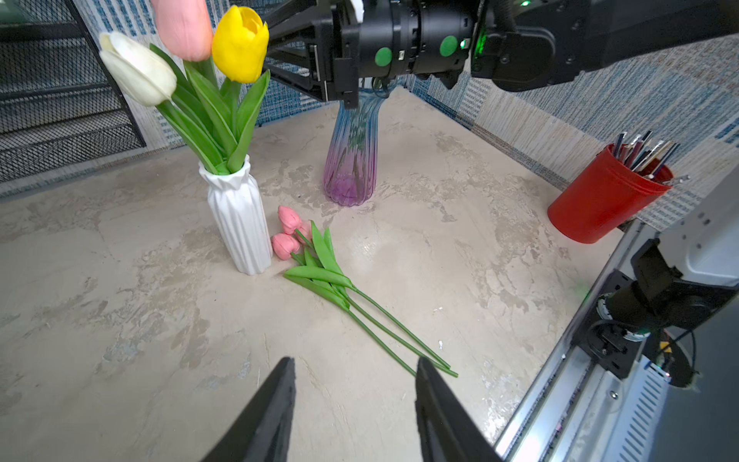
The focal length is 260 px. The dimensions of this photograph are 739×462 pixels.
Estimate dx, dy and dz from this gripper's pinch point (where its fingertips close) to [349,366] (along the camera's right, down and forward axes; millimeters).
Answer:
(-11, 124, 243)

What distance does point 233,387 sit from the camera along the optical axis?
310 mm

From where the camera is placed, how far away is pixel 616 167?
439mm

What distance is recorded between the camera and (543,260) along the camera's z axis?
0.487m

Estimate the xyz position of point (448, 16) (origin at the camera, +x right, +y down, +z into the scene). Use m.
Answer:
(0.075, -0.158, 0.210)

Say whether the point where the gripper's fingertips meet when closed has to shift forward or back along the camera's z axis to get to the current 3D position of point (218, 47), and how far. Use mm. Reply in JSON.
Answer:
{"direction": "forward", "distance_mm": 73}

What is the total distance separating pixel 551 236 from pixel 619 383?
0.819 feet

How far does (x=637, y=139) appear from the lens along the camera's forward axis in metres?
0.463

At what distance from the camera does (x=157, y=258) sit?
399 millimetres

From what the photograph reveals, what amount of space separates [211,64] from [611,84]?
75.4 cm

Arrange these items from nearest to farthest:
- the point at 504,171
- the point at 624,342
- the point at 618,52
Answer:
1. the point at 618,52
2. the point at 624,342
3. the point at 504,171

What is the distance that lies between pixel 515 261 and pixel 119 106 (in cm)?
76.3

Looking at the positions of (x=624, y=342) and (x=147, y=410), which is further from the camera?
(x=624, y=342)

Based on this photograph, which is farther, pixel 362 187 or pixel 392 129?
pixel 392 129

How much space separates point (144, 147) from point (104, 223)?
173 mm

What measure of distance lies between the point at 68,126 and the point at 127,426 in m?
0.452

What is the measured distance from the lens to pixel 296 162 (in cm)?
57.5

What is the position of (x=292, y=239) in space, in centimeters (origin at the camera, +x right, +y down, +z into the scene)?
(-10.4, 2.3, 41.4)

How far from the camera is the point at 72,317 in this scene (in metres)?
0.336

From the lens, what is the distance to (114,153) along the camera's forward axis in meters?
0.486

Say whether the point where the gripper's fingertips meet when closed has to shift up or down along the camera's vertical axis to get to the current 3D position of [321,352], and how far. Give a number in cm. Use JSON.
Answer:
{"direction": "down", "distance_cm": 11.0}

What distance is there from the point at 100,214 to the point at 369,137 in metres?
0.470

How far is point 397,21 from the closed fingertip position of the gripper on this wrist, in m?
0.227

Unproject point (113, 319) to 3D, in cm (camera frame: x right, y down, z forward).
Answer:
(-32.2, 11.9, 34.1)

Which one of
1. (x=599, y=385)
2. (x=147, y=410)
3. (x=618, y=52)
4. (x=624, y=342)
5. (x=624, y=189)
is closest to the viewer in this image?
(x=618, y=52)

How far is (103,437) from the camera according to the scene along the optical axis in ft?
0.889

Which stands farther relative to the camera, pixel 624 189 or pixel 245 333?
pixel 624 189
